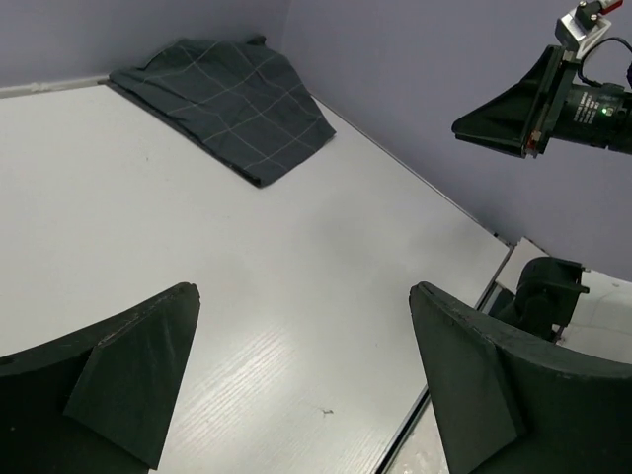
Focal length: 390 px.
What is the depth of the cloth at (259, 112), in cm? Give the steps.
Physical size ≈ 35.1 cm
Edge pixels: (164, 49), (316, 151)
Apparent size = √((316 - 164)² + (151 - 49)²) = 183 px
Distance = focal length · physical size / apparent size = 390 · 35.1 / 183 = 74.8 cm
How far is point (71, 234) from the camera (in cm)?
44.2
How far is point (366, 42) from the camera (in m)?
0.822
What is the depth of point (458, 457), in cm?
9.9
